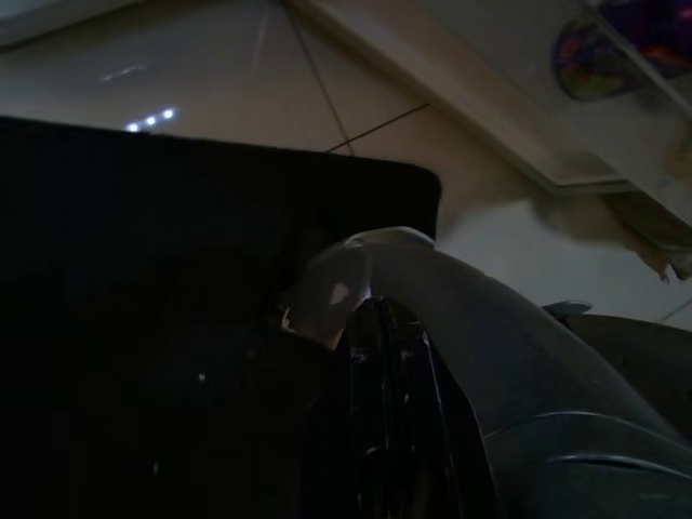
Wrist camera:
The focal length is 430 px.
<question>The surface at (x=541, y=169) to the surface at (x=628, y=279), how far? Tell me briefly.</question>
<answer>Somewhere around 38.3 cm.</answer>
<question>Can you tell how far the surface at (x=541, y=169) is from the camera? Tell me briefly.</question>
<answer>72.0 cm, roughly.</answer>
<question>how much behind the surface at (x=351, y=399) is the surface at (x=590, y=97)
Tell me briefly.</question>
<answer>27.0 cm behind.</answer>
